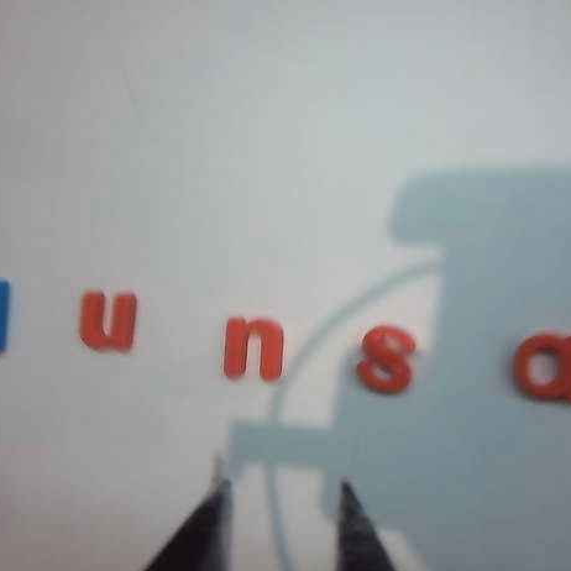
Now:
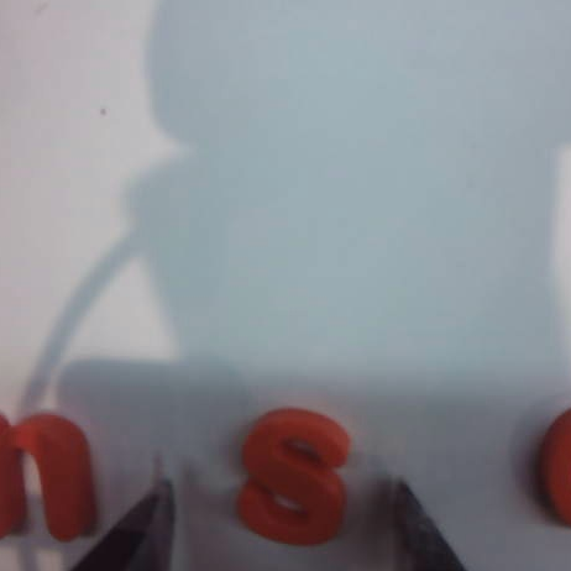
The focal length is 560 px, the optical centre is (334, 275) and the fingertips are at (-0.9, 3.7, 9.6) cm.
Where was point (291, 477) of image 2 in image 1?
[386, 355]
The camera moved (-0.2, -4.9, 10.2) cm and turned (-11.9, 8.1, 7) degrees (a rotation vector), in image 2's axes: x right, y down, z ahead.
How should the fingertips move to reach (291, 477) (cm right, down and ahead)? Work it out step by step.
Match in image 1: (386, 355)
Lens distortion: small
With the camera's turn undone = (386, 355) rotated by (11.9, -8.1, -7) degrees = (309, 236)
Disparity in y = 236 − 477 = -241 px
Pixels from centre = 236 − 275 = -39 px
Depth = (focal length × move down − pixels from centre × move ahead) / disparity = (560 × (-4.9) − (-39) × 10.2) / (-241) = (-2744 − (-397.8)) / (-241) = -2346.2 / (-241) = 9.7 cm
Right of the camera = (x − centre x) × depth / focal length = (291 − 334) × 9.7 / 560 = -0.7 cm
Down from the camera = (y − centre y) × depth / focal length = (477 − 275) × 9.7 / 560 = 3.5 cm
From the fingertips = (right, down, depth) − fingertips = (-0.7, 3.5, 9.7) − (-0.9, 3.7, 9.6) = (0.2, -0.2, 0.1) cm
Between the fingers? yes
